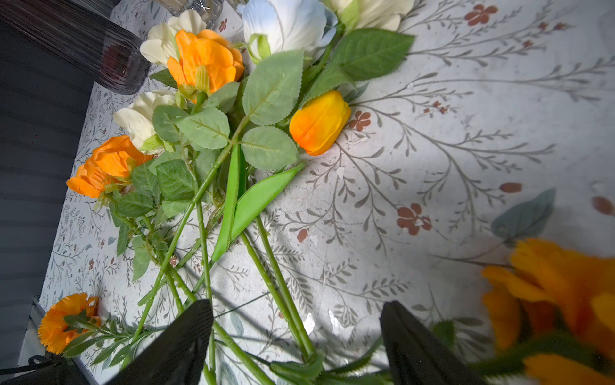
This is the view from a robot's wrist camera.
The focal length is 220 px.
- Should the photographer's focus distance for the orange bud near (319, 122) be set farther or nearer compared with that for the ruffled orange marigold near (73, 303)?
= nearer
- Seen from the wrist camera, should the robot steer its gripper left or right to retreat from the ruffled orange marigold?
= right
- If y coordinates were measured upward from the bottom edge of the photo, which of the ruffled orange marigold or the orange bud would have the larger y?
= the orange bud
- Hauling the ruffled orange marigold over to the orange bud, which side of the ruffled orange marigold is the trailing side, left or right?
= left
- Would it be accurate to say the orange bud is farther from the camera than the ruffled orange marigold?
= no
